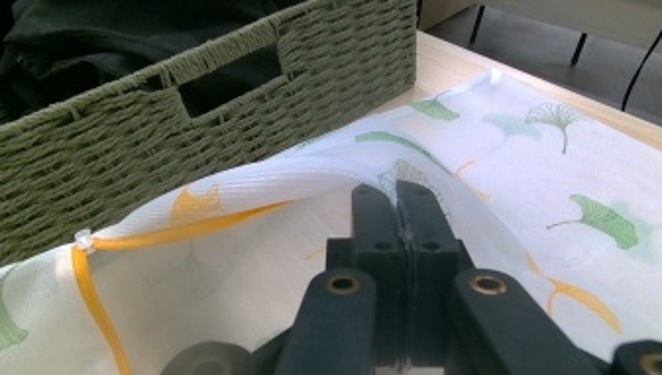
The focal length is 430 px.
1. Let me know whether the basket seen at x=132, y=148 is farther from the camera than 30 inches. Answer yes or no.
no
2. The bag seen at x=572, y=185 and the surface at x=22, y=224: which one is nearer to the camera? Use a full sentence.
Of the bag seen at x=572, y=185 and the surface at x=22, y=224, the shallower in depth is the surface at x=22, y=224.
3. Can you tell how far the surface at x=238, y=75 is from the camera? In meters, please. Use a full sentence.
Looking through the camera, the surface at x=238, y=75 is about 0.338 meters away.
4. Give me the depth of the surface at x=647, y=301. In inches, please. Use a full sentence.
The range from the camera to the surface at x=647, y=301 is 9.7 inches.
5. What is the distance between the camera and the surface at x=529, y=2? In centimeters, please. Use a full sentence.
The depth of the surface at x=529, y=2 is 138.8 centimeters.
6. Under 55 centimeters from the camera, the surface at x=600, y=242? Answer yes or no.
yes
